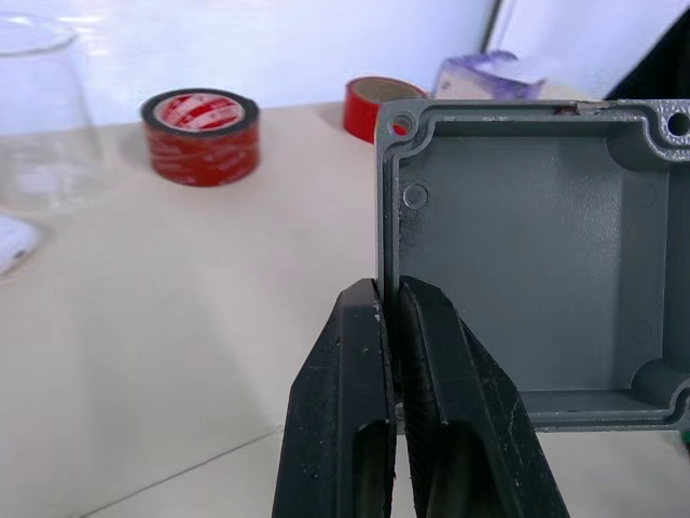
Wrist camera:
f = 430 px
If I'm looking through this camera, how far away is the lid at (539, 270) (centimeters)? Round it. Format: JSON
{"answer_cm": 11}

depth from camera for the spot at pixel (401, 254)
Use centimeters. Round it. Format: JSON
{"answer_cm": 10}

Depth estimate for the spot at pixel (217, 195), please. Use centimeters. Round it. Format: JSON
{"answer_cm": 38}

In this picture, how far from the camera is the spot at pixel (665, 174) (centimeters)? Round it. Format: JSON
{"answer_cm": 10}

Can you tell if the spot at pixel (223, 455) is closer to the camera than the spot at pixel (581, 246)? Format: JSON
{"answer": false}

